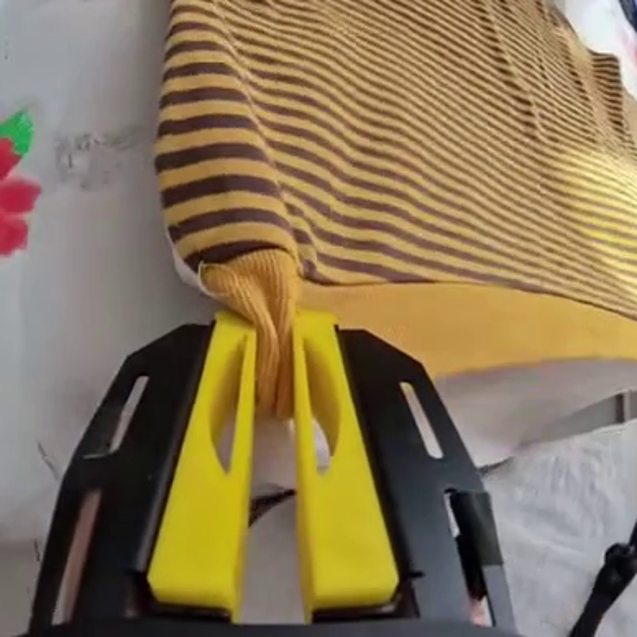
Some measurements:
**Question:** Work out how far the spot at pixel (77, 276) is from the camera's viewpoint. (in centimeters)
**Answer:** 22.2

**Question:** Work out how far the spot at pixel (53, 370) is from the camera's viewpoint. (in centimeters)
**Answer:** 20.8

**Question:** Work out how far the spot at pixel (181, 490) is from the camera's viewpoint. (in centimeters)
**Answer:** 7.3

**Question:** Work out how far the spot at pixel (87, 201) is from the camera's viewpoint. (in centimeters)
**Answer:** 23.1

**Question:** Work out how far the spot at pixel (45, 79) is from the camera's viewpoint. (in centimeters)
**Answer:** 22.3

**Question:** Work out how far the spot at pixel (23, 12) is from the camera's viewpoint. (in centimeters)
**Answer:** 21.6

